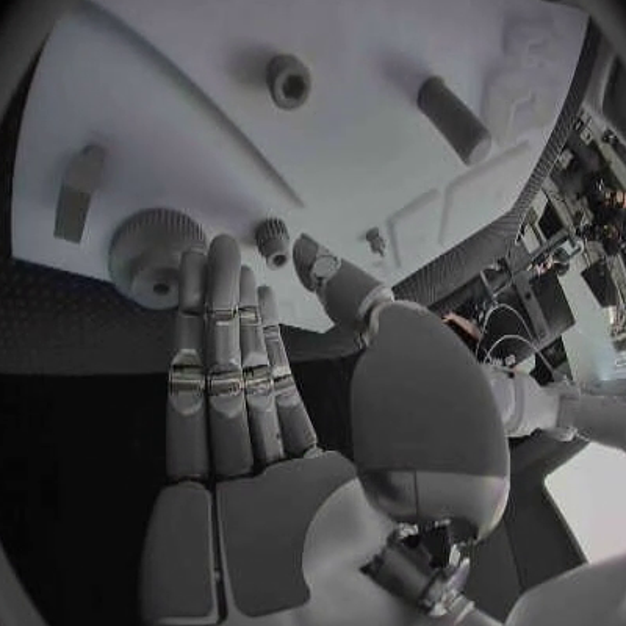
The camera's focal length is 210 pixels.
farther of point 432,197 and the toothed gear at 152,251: point 432,197
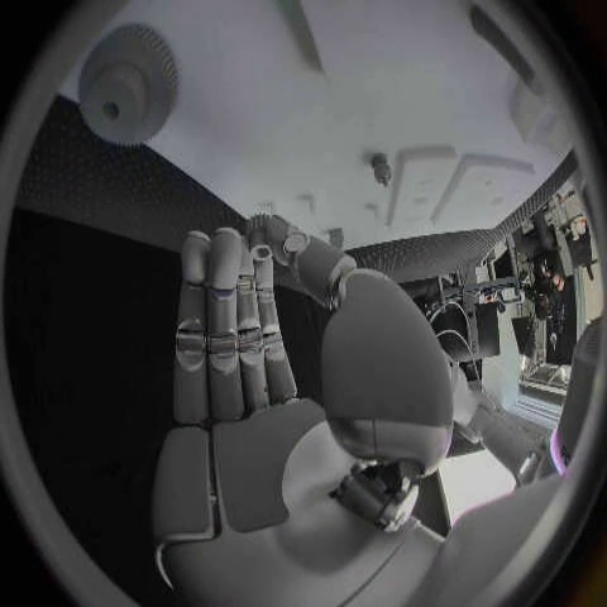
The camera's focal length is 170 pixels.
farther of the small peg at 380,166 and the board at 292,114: small peg
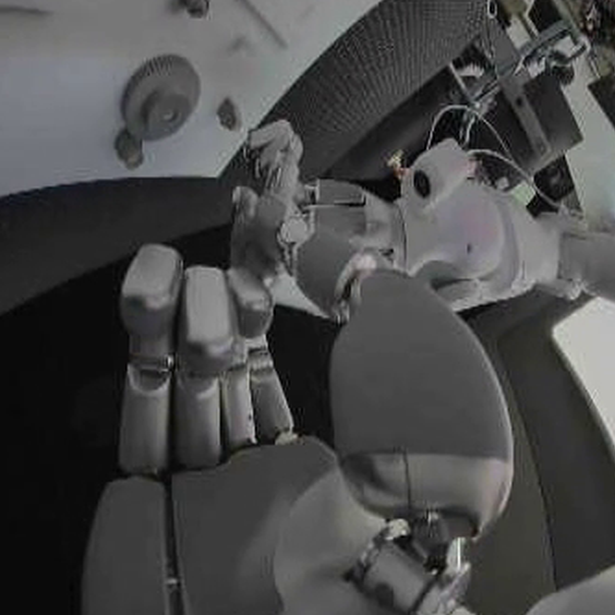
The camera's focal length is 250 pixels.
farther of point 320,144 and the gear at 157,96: point 320,144
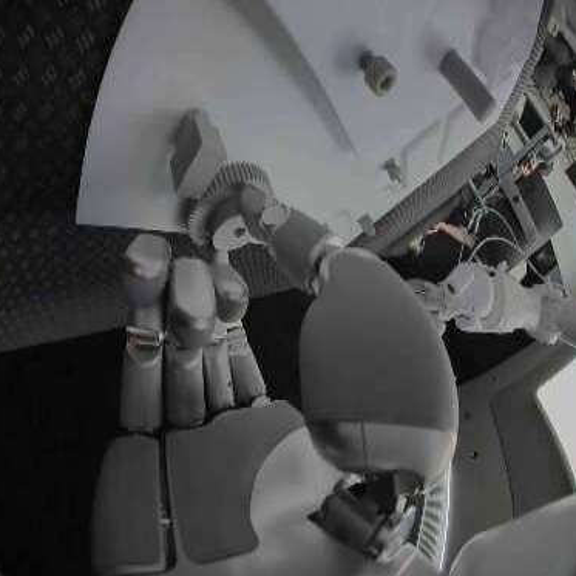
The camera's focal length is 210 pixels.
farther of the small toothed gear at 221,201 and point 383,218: point 383,218
